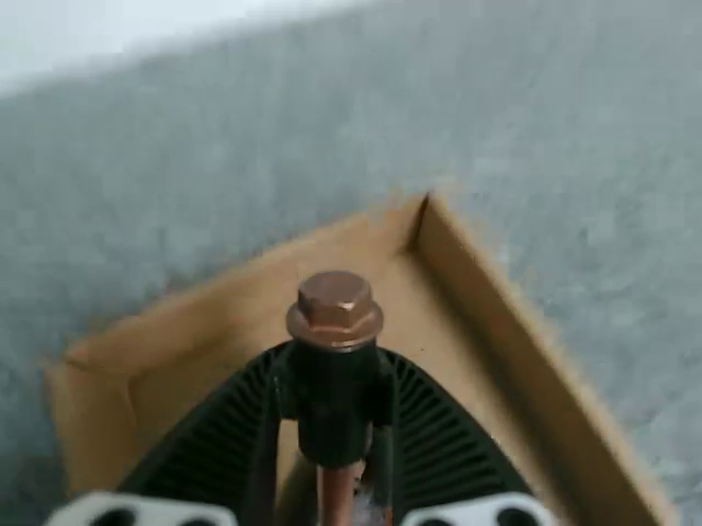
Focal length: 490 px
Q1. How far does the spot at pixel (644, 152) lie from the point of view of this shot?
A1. 26.8 centimeters.

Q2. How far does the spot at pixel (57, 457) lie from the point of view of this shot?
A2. 20.3 centimeters.

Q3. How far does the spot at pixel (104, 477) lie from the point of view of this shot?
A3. 16.5 centimeters.

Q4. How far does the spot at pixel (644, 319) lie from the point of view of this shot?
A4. 22.3 centimeters.

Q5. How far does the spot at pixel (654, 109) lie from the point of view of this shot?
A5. 28.3 centimeters.

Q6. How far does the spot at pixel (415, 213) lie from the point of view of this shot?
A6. 22.1 centimeters.

